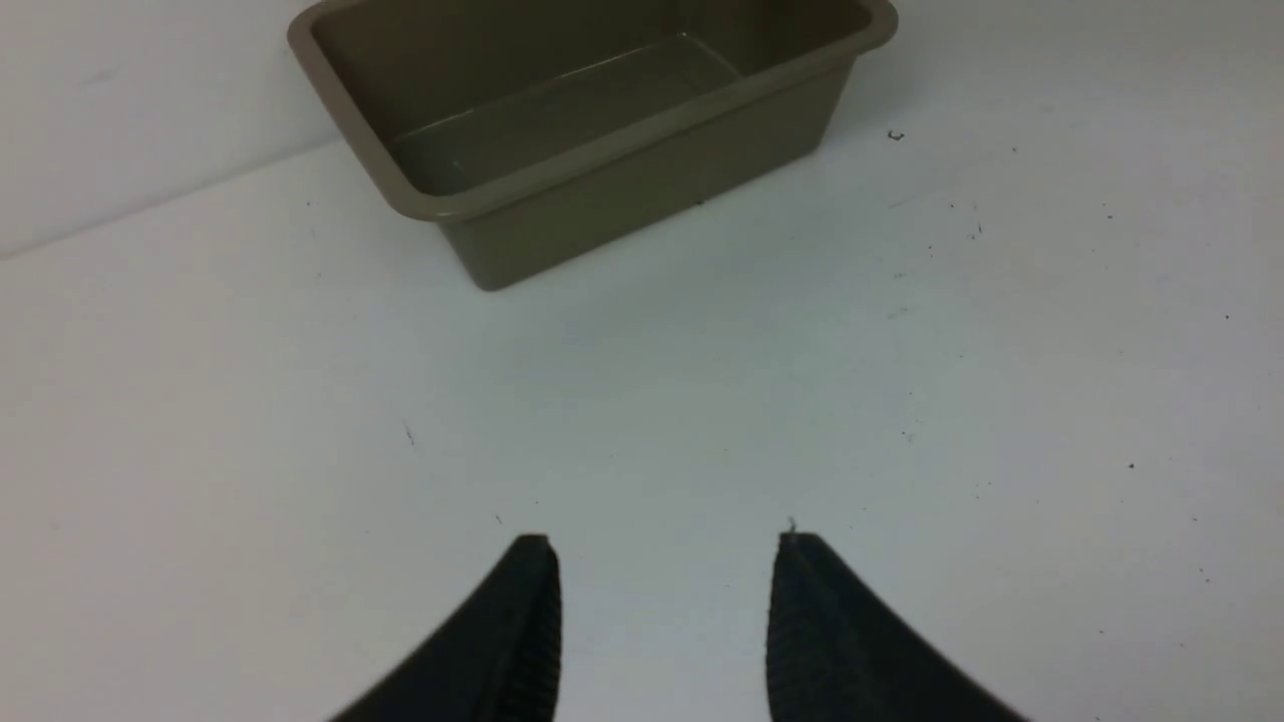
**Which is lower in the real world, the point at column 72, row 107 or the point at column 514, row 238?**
the point at column 514, row 238

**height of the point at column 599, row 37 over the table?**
0.024 metres

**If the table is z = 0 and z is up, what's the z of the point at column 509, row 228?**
0.055 metres

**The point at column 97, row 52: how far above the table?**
0.098 metres

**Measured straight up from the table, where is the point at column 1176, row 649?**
0.000 metres

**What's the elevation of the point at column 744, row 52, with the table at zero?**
0.021 metres

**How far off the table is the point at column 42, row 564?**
0.000 metres

